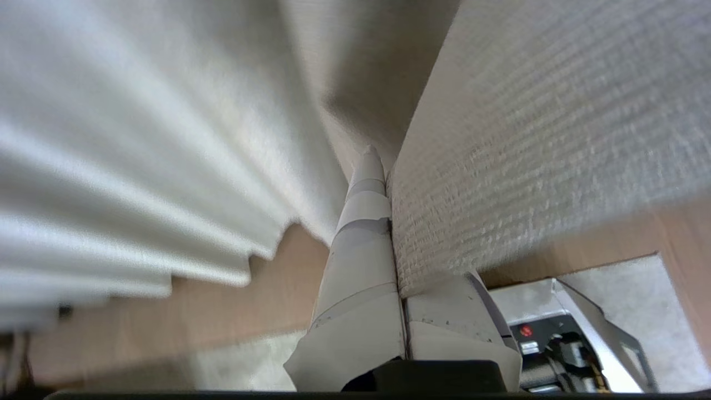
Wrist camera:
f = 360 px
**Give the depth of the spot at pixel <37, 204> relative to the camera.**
Approx. 420 mm

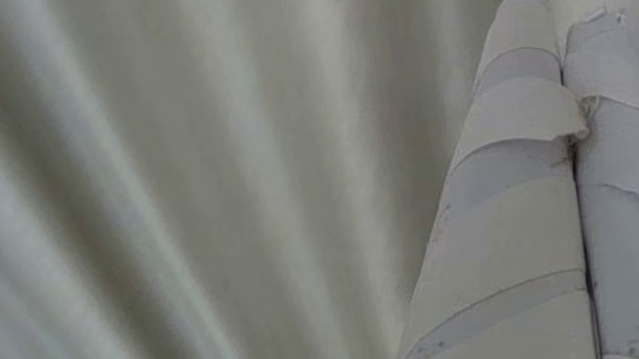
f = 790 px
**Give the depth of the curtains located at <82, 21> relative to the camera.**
Approx. 612 mm

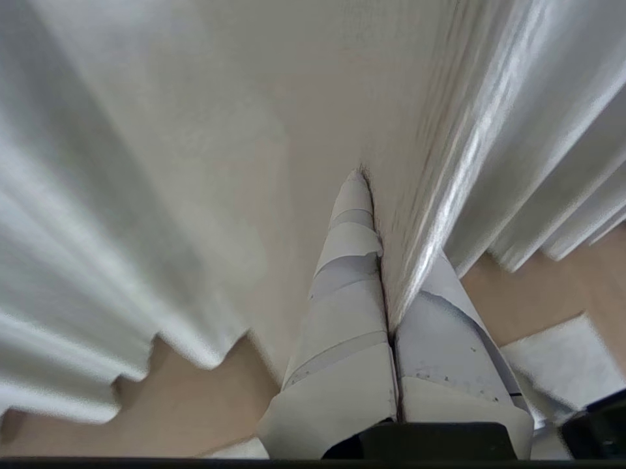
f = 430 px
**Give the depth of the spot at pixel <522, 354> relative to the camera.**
Approx. 1237 mm

